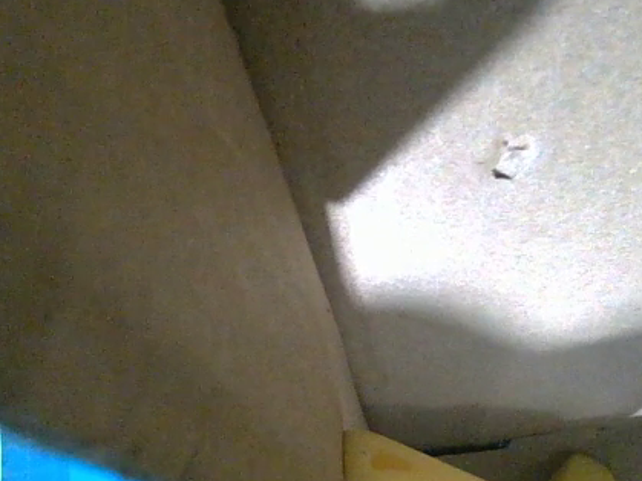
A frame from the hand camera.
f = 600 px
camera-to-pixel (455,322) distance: 16.2 centimetres
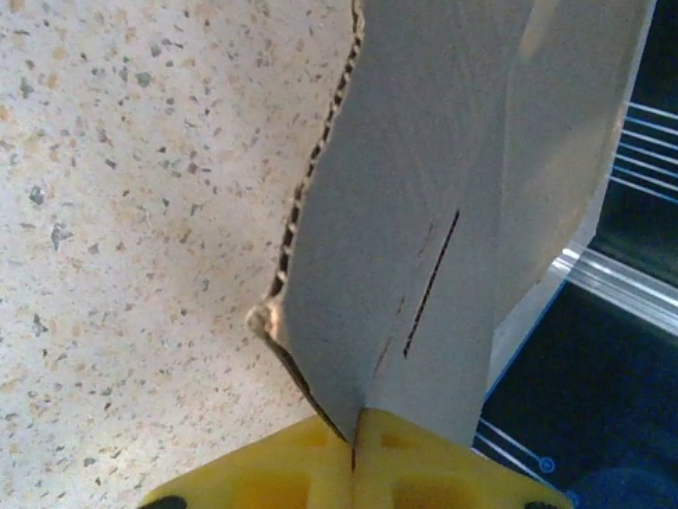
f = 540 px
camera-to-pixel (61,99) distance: 11.2 centimetres
